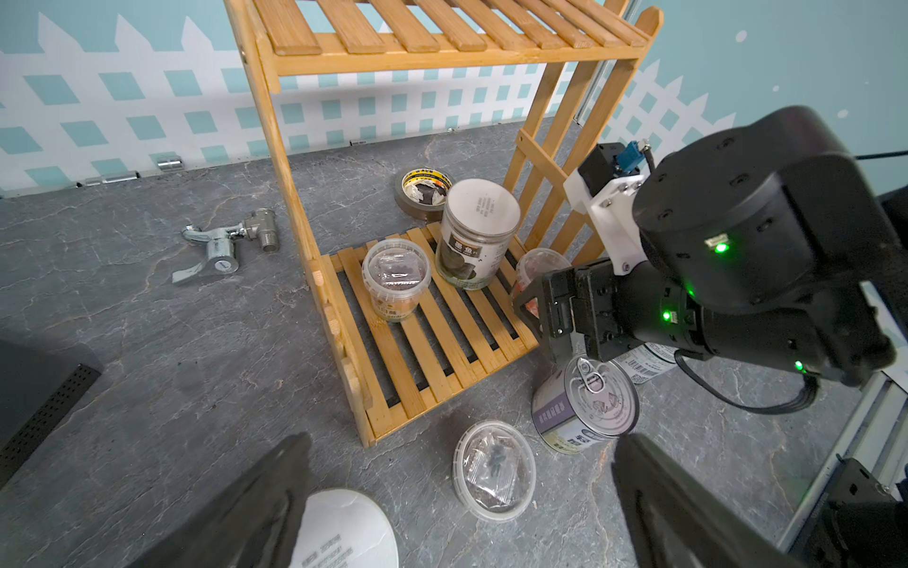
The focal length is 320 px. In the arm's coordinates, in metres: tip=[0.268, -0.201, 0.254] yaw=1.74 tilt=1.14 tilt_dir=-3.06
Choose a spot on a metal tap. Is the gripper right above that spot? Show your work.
Metal tap: at (257, 227)
Where the gripper would land: (409, 510)
Offset right in the image ≈ -0.213 m
Offset up in the image ≈ 0.264 m
Image right, in the arm's axes = (cos(yaw), sin(yaw)) = (cos(1.74), sin(1.74)) = (-0.168, 0.986)
Image up, in the arm's axes = (-sin(yaw), cos(yaw)) = (-0.986, -0.168)
Move = offset right × image right + offset up × image up = -0.213 × (-0.168, 0.986) + 0.264 × (-0.986, -0.168) = (-0.225, -0.254) m
Target = tip + move = (0.268, -0.201) + (-0.225, -0.254) = (0.043, -0.455) m
Length of the move = √((-0.225)² + (-0.254)²) = 0.339 m
Lined up (within 0.02 m)? 0.339 ≥ 0.02, so no
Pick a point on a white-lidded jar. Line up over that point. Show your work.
White-lidded jar: at (480, 219)
Where the gripper would land: (409, 510)
Offset right in the image ≈ 0.045 m
Offset up in the image ≈ 0.230 m
Image right, in the arm's axes = (cos(yaw), sin(yaw)) = (cos(1.74), sin(1.74)) = (-0.168, 0.986)
Image up, in the arm's axes = (-sin(yaw), cos(yaw)) = (-0.986, -0.168)
Move = offset right × image right + offset up × image up = 0.045 × (-0.168, 0.986) + 0.230 × (-0.986, -0.168) = (-0.234, 0.006) m
Target = tip + move = (0.268, -0.201) + (-0.234, 0.006) = (0.034, -0.195) m
Length of the move = √((-0.234)² + 0.006²) = 0.234 m
Lined up before moving (within 0.02 m)? 0.234 ≥ 0.02, so no
